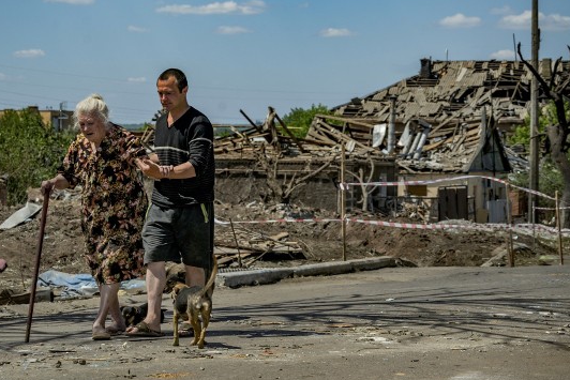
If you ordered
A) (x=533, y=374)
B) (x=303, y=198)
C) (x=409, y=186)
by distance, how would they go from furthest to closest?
(x=409, y=186), (x=303, y=198), (x=533, y=374)

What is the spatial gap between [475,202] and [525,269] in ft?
83.5

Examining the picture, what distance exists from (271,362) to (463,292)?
5626mm

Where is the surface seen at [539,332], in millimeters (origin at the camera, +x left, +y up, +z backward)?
(-2003, -1122, -8502)

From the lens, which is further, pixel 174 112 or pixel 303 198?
pixel 303 198

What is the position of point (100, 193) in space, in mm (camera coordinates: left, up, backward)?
(1446, -25, -8364)

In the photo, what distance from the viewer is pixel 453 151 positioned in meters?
44.8

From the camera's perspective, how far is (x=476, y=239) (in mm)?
24562

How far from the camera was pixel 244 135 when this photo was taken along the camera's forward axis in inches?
1343

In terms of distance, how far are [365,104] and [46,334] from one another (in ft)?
205

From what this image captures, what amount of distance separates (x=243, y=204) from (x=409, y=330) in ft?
70.7

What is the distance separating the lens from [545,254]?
899 inches

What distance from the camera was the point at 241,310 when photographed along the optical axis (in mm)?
10619

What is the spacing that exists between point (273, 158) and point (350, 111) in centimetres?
3762

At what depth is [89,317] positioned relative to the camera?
33.5ft

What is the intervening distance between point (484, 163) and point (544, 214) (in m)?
4.91

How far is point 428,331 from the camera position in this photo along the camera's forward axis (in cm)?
856

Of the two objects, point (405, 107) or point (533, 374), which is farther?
point (405, 107)

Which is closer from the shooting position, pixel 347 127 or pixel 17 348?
pixel 17 348

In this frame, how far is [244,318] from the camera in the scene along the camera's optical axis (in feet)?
31.8

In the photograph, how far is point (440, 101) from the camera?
70023 mm

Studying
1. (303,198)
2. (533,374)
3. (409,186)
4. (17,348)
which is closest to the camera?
(533,374)

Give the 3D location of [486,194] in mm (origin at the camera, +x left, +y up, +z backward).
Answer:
(-8319, -175, -44369)
